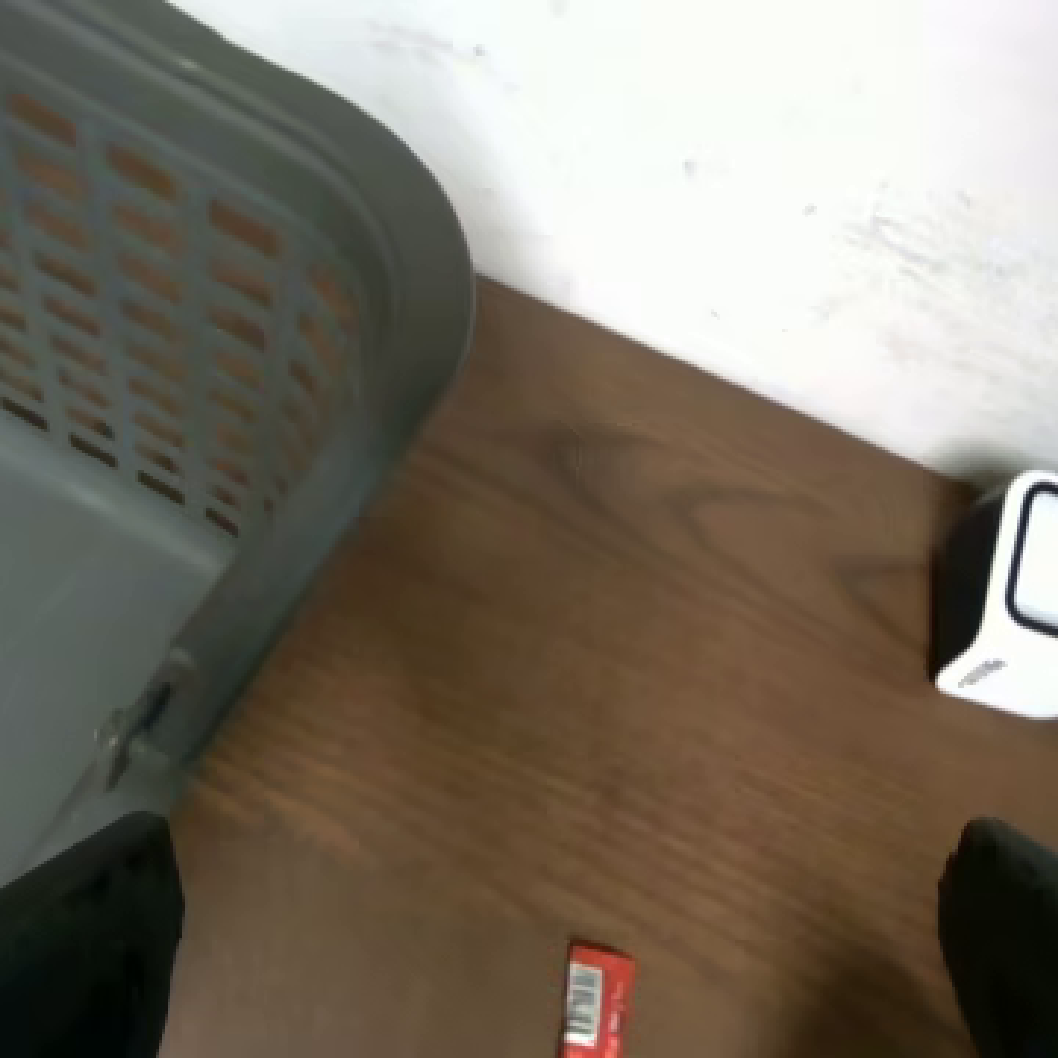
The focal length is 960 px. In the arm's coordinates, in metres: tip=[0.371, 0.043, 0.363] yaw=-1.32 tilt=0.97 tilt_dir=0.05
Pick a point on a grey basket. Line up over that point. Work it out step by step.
Grey basket: at (39, 280)
Going straight down, the gripper lands at: (303, 988)
Gap right in the picture ~ -0.143 m
Gap up in the picture ~ 0.245 m
Picture right, in the arm's axes = (cos(yaw), sin(yaw)) = (cos(-1.32), sin(-1.32)) = (0.248, -0.969)
Picture up, in the arm's axes = (-sin(yaw), cos(yaw)) = (0.969, 0.248)
Move = gap right * picture right + gap up * picture up = -0.143 * (0.248, -0.969) + 0.245 * (0.969, 0.248) = (0.202, 0.199) m
New position = tip + move = (0.371, 0.043) + (0.202, 0.199) = (0.573, 0.242) m
Distance to move = sqrt(0.202**2 + 0.199**2) = 0.284 m
Lined up before moving (within 0.02 m)? 0.284 >= 0.02, so no
